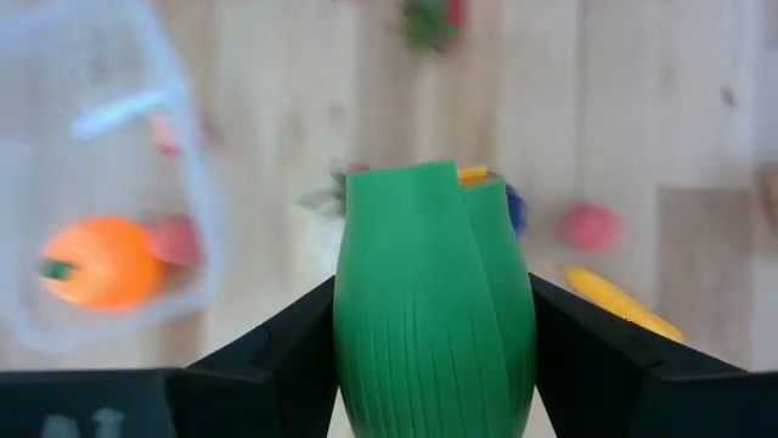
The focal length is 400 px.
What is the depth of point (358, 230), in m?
0.083
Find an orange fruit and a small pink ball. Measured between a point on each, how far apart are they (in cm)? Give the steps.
Orange fruit: at (101, 269), depth ≈ 19.9 cm
Small pink ball: at (592, 224), depth ≈ 19.7 cm
Difference in the image plane ≈ 25.0 cm
Depth difference = 19.9 − 19.7 = 0.2 cm
Straight-line distance = √(difference in the image plane² + depth difference²) = √(25.0² + 0.2²) = 25.0 cm
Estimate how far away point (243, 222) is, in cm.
24.0
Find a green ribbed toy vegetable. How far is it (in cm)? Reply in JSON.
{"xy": [435, 309], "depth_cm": 7.4}
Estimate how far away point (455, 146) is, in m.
0.225
